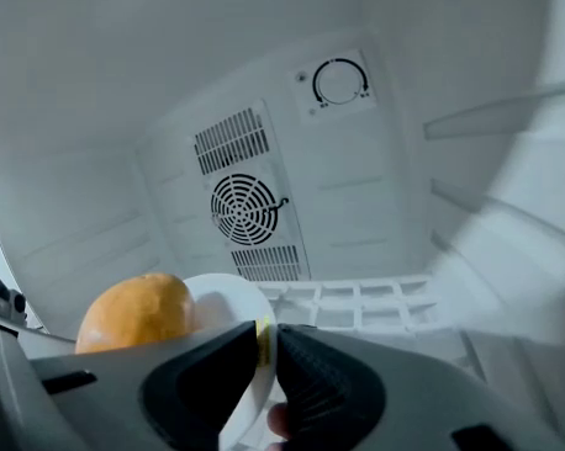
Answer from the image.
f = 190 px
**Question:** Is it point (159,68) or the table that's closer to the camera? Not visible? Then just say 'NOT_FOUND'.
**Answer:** NOT_FOUND

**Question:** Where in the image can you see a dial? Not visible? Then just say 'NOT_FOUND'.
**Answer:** (341,81)

